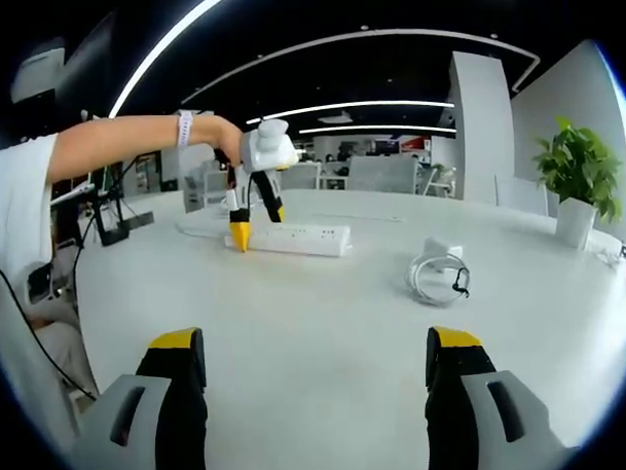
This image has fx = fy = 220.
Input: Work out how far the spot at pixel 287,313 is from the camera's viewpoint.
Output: 0.19 m
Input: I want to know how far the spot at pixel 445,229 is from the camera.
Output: 0.41 m
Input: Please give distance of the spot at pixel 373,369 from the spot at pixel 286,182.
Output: 2.03 m
